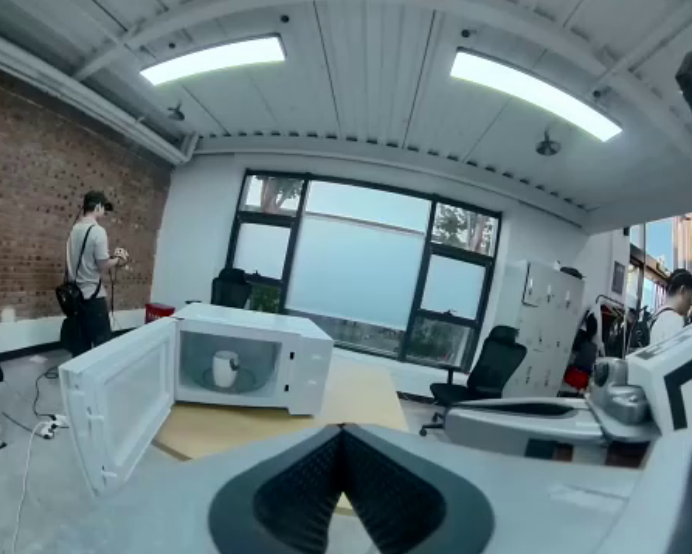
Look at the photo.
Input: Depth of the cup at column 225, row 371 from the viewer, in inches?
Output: 22.7 in.
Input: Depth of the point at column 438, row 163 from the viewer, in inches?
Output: 101.5 in.
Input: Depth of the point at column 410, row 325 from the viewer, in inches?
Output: 112.0 in.
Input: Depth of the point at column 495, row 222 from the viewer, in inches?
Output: 113.2 in.
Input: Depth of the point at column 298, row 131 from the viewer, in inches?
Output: 101.7 in.
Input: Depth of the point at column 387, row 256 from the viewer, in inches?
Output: 113.9 in.
